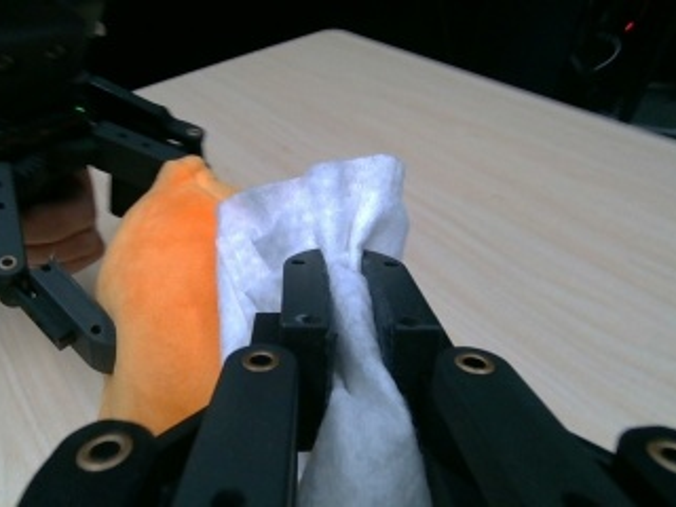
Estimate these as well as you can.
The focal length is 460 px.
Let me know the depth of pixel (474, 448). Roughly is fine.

5 centimetres

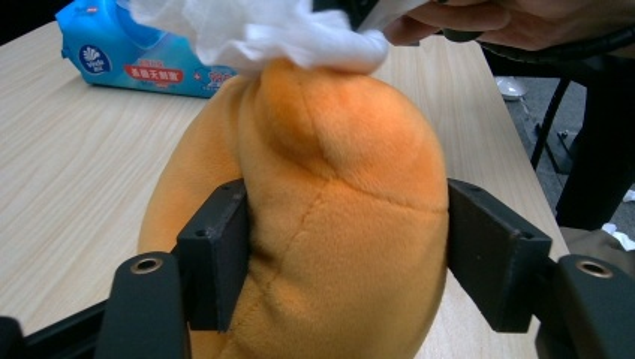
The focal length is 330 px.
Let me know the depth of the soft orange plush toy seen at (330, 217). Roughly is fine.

7 centimetres

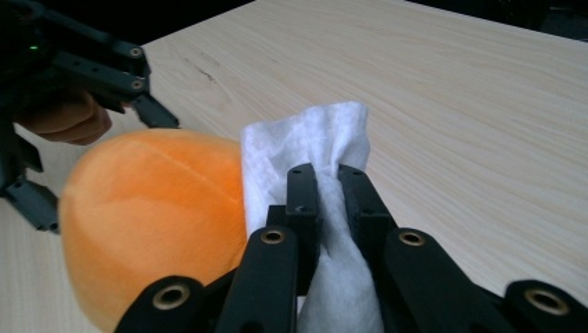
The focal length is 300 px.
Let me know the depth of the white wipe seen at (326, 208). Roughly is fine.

9 centimetres

